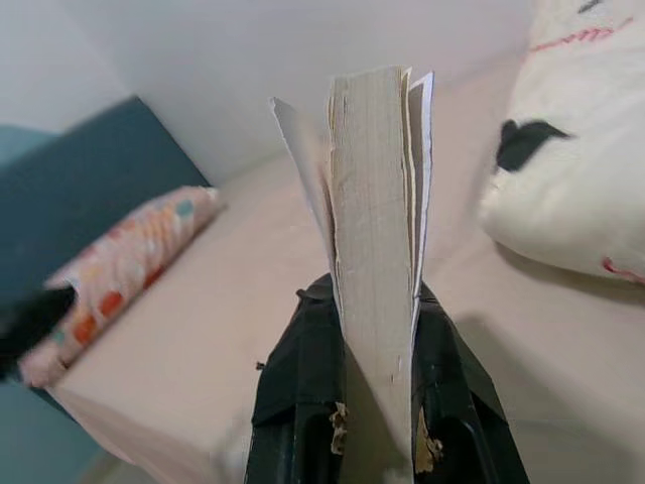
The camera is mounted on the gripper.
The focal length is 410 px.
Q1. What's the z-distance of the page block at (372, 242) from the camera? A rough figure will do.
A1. 9 cm

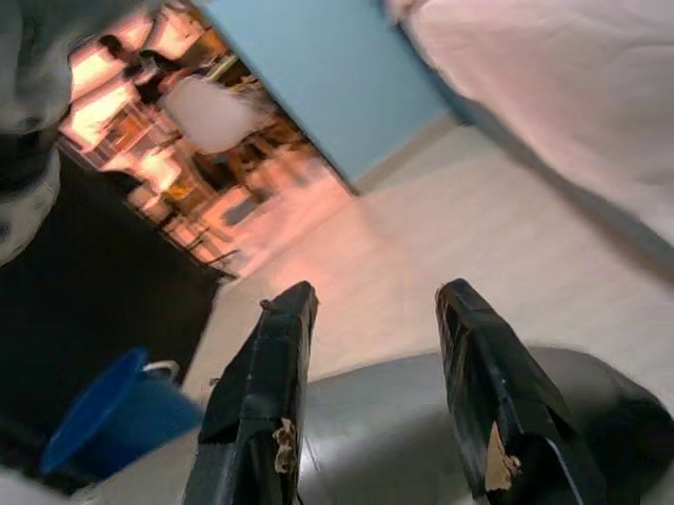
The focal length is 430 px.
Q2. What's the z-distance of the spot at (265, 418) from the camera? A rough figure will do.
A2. 6 cm

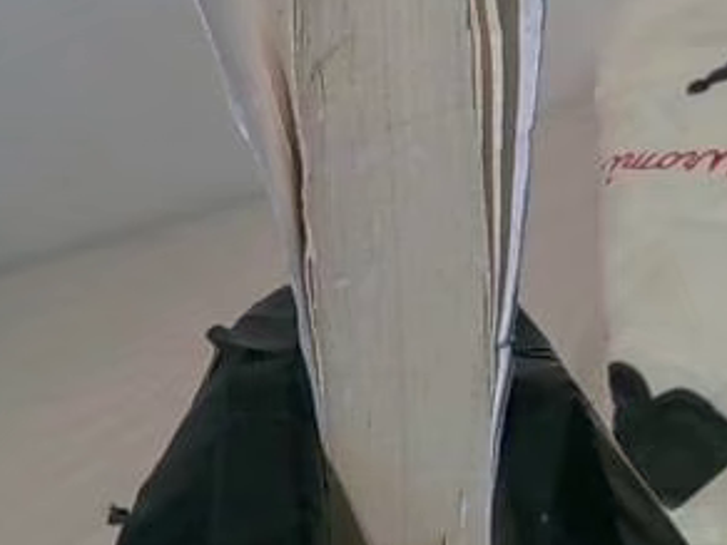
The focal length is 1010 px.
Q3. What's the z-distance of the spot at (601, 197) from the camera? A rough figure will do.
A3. 82 cm

